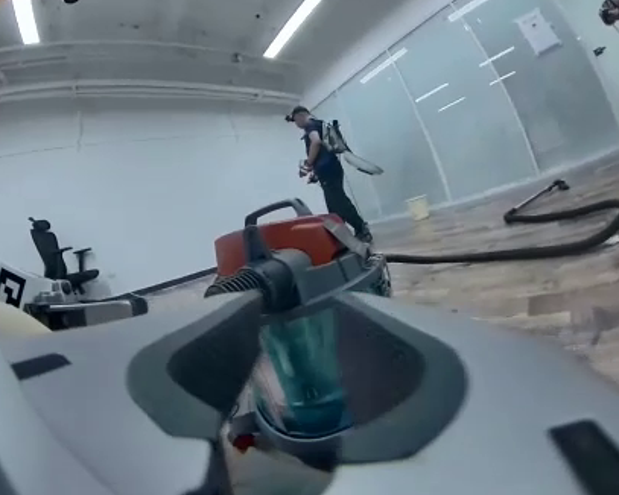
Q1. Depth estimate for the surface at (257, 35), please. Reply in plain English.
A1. Its depth is about 2.87 metres.

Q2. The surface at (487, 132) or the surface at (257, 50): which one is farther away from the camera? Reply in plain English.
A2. The surface at (257, 50).

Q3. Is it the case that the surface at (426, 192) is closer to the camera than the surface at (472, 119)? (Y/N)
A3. N

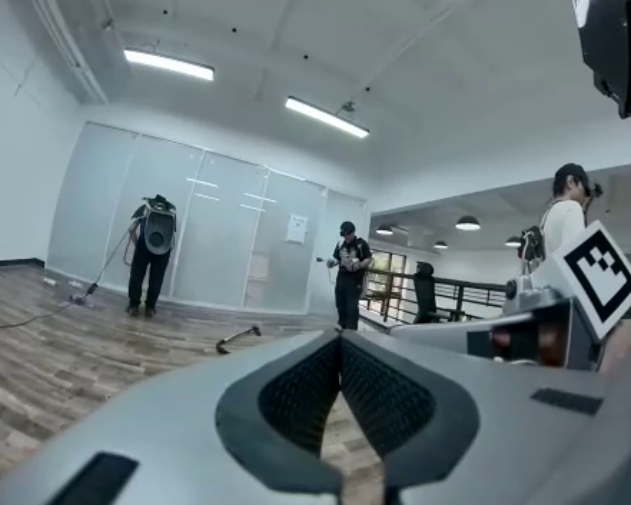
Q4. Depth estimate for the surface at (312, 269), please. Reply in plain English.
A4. Its depth is about 3.95 metres.

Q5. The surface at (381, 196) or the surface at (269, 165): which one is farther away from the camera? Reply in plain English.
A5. The surface at (381, 196).

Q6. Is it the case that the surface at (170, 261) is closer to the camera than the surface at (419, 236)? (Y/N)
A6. Y

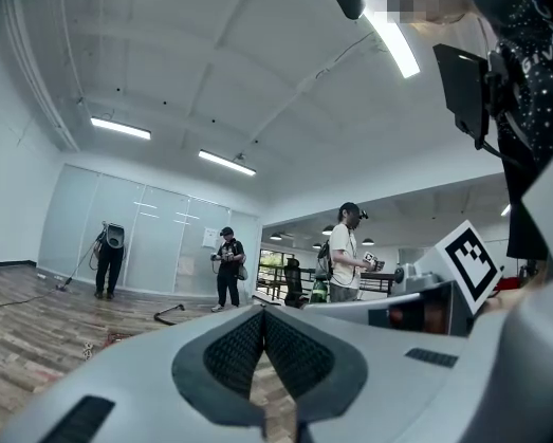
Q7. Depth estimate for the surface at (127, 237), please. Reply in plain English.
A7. Its depth is about 2.63 metres.

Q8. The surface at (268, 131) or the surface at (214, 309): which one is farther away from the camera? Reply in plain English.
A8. The surface at (268, 131).

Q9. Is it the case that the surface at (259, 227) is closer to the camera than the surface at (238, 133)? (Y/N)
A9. N

